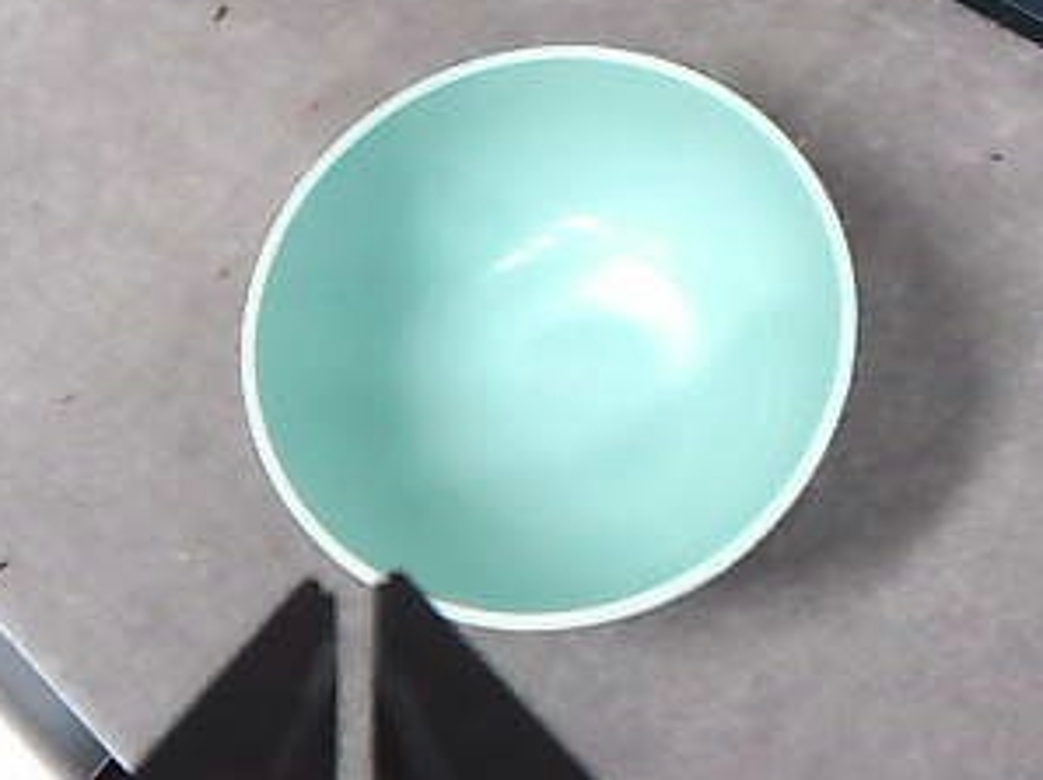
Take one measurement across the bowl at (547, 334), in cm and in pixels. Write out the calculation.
Actual span ≈ 12.0 cm
Edge pixels: (243, 339), (855, 339)
Span in pixels = 855 − 243 = 612 px
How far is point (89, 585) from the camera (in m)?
0.373
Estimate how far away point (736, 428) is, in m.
0.330
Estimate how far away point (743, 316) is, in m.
0.336
